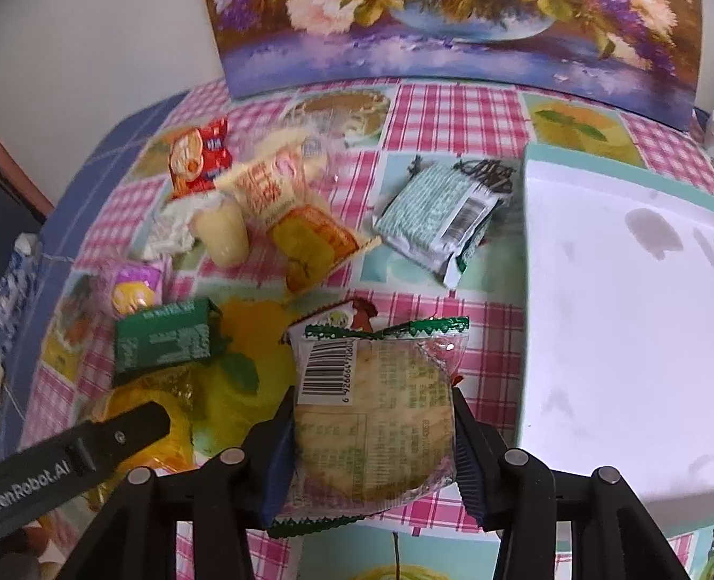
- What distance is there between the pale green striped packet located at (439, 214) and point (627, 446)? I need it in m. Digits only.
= 0.170
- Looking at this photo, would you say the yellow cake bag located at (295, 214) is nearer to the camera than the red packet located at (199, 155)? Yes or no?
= yes
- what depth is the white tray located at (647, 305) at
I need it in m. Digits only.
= 0.144
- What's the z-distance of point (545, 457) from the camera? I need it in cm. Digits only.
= 12.6
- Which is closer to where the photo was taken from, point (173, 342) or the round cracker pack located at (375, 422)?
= round cracker pack located at (375, 422)
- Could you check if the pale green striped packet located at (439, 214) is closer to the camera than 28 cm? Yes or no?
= yes
